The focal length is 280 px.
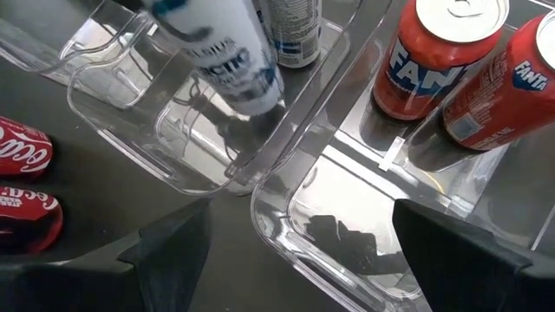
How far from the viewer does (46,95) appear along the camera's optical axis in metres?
0.364

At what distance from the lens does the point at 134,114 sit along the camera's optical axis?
1.106 ft

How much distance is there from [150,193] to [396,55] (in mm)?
279

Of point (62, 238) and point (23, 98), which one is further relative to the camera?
point (23, 98)

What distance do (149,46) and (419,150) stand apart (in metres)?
0.347

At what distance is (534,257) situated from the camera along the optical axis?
62mm

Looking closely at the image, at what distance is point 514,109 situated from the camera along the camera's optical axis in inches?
7.61

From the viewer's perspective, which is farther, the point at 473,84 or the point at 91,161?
the point at 91,161

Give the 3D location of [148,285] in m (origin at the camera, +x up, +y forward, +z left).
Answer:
(-0.029, 0.062, 0.029)

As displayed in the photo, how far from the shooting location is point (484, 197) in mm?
264

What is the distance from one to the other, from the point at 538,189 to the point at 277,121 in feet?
0.846

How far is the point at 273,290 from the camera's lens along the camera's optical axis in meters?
0.270

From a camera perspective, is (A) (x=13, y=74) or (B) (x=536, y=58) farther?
(A) (x=13, y=74)

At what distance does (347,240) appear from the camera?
27.1 centimetres

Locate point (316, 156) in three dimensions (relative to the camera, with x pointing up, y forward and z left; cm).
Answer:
(0.1, 29.5, -4.1)

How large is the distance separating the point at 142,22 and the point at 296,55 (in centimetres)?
22.5

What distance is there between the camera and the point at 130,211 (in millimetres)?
309
